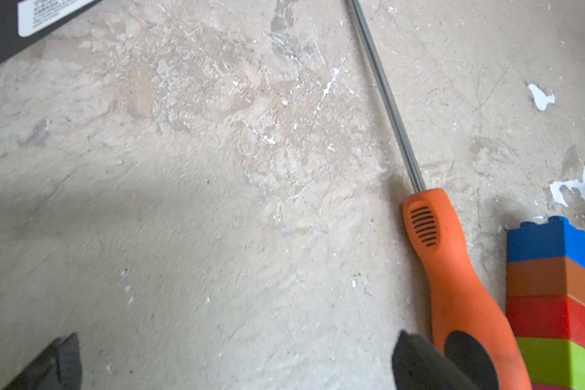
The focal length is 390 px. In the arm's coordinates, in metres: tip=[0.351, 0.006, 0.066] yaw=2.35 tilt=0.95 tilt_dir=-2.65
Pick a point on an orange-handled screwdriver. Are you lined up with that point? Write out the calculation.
Orange-handled screwdriver: pixel (466, 309)
Going straight down, the gripper lands at: (186, 347)
Gap right in the image ≈ 0.119 m
Gap up in the image ≈ 0.013 m
Image right, in the arm's axes = (cos(yaw), sin(yaw)) = (cos(2.35), sin(2.35)) = (-0.703, 0.711)
Image up, in the arm's axes = (-sin(yaw), cos(yaw)) = (-0.711, -0.703)
Move = gap right × image right + gap up × image up = 0.119 × (-0.703, 0.711) + 0.013 × (-0.711, -0.703) = (-0.093, 0.075) m
Goal = tip + move = (0.351, 0.006) + (-0.093, 0.075) = (0.258, 0.081) m
Length of the move = √((-0.093)² + 0.075²) = 0.119 m
Lined up (within 0.02 m)? 0.119 ≥ 0.02, so no
